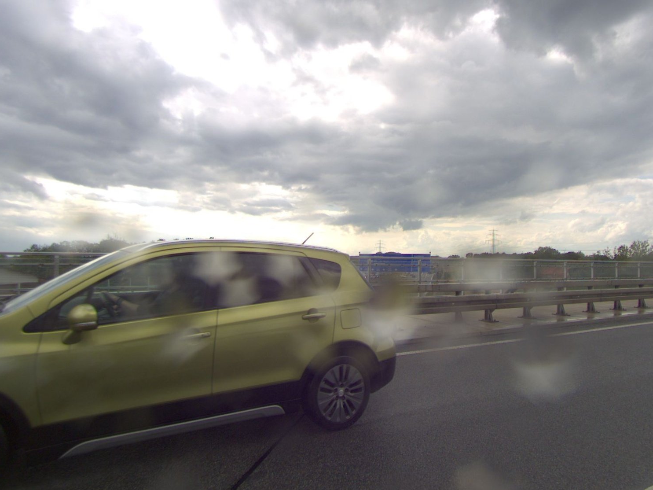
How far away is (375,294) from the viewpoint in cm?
394

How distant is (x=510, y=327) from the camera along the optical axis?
856cm

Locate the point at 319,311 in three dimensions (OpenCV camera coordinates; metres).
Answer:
(-0.06, 0.53, 3.56)

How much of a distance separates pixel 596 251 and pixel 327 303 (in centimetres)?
8515

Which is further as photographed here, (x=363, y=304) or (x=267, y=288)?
(x=363, y=304)

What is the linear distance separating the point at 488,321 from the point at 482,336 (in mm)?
1211

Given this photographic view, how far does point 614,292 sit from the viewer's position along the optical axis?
11650mm

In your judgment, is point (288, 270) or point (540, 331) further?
point (540, 331)

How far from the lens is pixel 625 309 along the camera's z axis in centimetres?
1126

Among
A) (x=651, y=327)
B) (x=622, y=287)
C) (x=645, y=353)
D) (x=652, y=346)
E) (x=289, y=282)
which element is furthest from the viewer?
(x=622, y=287)

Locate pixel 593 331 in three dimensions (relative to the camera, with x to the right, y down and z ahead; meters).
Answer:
(5.22, 1.63, 8.43)

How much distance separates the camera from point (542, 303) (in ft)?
38.8

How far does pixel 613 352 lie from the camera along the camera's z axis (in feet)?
22.2

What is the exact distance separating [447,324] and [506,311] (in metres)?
7.31

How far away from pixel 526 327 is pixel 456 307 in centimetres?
534

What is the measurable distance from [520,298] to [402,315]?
6.73 m

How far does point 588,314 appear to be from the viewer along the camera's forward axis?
36.8 feet

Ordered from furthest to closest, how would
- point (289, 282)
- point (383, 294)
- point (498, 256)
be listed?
1. point (498, 256)
2. point (289, 282)
3. point (383, 294)

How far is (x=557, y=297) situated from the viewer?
10306mm

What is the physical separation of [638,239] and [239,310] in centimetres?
9467

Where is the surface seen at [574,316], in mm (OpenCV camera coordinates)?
(5656, 1570, 9843)

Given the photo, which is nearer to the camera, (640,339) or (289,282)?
(289,282)

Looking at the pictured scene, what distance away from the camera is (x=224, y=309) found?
3195 mm
